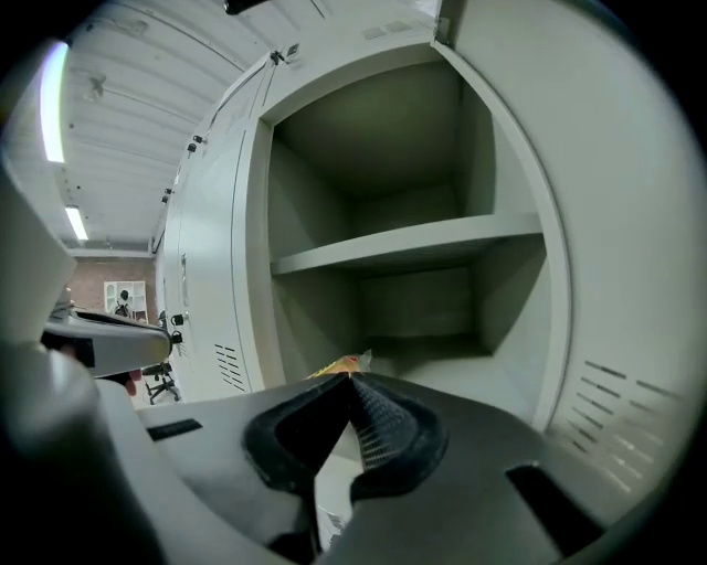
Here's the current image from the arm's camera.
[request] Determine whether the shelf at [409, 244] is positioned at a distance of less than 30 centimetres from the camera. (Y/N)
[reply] Y
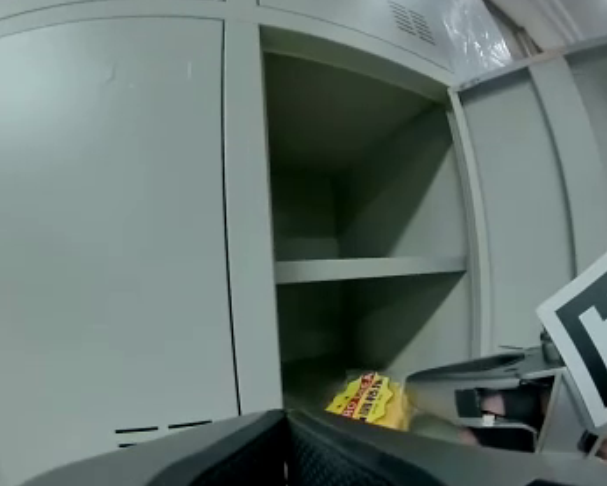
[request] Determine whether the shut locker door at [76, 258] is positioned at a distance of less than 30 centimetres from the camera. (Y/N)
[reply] Y
